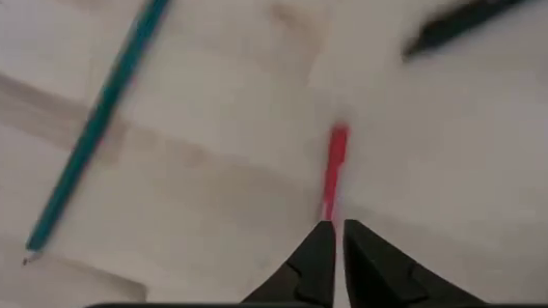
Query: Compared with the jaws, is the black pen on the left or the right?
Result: Right
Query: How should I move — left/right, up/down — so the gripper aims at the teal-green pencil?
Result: 81 mm to the left; 70 mm up
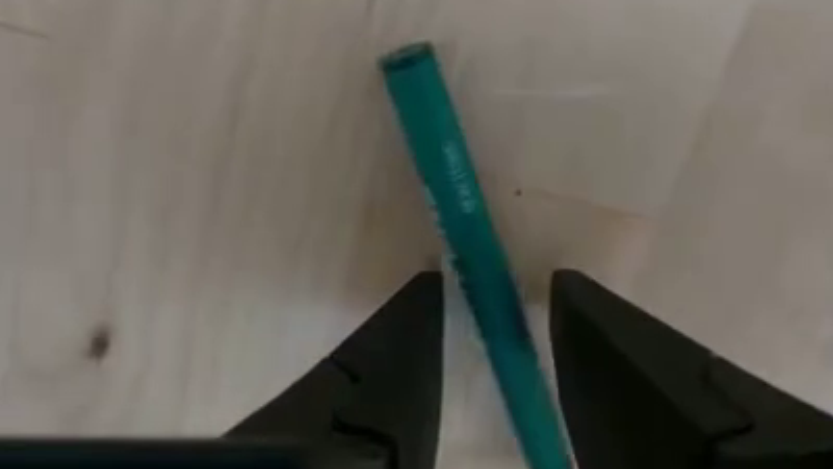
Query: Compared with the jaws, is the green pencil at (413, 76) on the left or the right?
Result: Left
